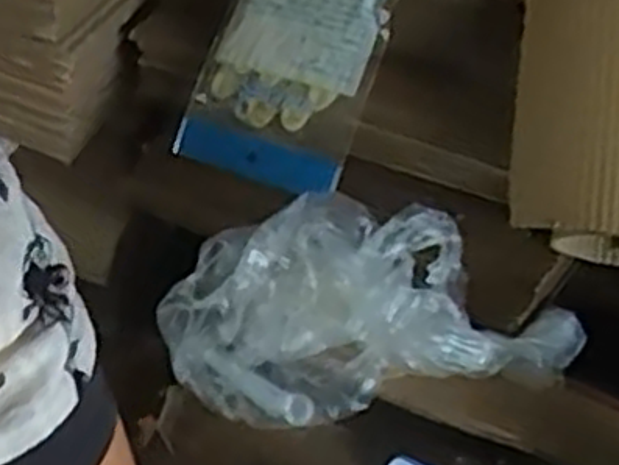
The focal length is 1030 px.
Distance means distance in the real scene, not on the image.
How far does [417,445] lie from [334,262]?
149 mm

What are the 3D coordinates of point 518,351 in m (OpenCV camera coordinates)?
(0.131, 0.077, 0.716)

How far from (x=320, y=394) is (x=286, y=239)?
0.117 metres

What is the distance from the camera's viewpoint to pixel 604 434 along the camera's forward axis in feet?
2.428

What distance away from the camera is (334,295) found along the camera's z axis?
696 mm

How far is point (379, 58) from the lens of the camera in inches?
30.59

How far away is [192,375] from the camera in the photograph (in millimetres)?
744

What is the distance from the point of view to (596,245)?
28.76 inches

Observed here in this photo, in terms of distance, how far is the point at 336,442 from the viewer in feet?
2.398

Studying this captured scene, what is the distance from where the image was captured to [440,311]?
0.708 meters

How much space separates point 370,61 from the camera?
77.9 centimetres

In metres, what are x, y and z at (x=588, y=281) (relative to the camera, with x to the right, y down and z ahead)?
(0.197, 0.035, 0.808)

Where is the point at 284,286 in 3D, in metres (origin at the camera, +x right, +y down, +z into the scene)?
(-0.019, 0.036, 0.711)

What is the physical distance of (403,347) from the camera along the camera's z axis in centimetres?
71.9

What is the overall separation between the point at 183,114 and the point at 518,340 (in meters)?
0.304
